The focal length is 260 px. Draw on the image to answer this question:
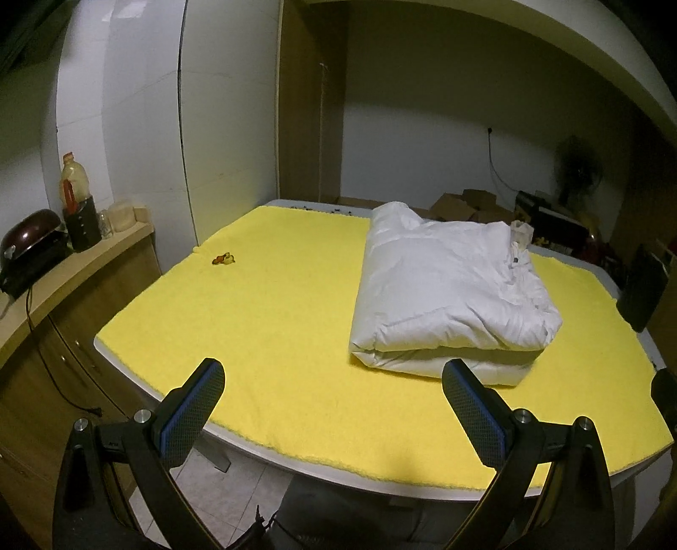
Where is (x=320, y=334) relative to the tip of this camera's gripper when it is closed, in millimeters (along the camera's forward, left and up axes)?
(255, 21, -38)

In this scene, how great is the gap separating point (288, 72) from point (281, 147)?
36.6 cm

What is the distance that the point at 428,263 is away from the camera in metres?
0.29

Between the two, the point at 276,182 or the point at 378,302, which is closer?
the point at 378,302

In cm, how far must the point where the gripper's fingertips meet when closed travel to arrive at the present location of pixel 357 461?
17.8

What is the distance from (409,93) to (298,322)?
2027 mm

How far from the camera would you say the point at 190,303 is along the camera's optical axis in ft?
1.40

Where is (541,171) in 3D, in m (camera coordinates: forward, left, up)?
(1.495, -1.712, 0.944)

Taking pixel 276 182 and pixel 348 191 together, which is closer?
pixel 276 182

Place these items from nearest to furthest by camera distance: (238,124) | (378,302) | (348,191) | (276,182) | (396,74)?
(378,302) → (238,124) → (276,182) → (396,74) → (348,191)

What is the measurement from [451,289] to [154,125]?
81.3 cm

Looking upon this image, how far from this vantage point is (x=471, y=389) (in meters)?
0.08

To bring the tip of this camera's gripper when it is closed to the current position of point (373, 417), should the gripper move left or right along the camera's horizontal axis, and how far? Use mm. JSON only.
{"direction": "right", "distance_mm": 45}

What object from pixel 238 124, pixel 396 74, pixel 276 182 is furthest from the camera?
pixel 396 74

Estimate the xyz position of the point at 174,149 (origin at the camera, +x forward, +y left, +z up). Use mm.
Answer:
(531, 427, 365)

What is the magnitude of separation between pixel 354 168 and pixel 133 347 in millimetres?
2086

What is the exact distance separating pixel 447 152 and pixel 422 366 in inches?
78.70

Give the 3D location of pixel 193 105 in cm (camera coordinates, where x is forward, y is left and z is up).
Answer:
(48.6, 36.9, 47.1)

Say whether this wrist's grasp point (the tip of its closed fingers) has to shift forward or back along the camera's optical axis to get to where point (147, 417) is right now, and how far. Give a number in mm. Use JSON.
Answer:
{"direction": "back", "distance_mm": 72}

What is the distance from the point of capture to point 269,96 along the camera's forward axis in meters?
0.80

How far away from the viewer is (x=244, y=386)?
301mm

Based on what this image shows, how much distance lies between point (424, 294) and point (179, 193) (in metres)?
0.68

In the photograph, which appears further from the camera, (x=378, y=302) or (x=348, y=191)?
(x=348, y=191)

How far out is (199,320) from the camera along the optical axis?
396 mm

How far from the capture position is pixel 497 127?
1464 millimetres

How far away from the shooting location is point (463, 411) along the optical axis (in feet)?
0.27

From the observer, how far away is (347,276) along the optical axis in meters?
0.52
